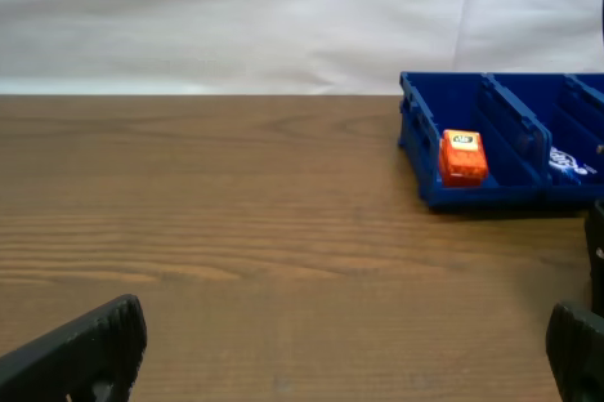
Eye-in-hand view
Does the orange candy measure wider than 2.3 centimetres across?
Yes.
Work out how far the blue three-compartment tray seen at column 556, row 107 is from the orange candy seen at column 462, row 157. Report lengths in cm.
18.6
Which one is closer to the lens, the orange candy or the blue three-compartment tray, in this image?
orange candy
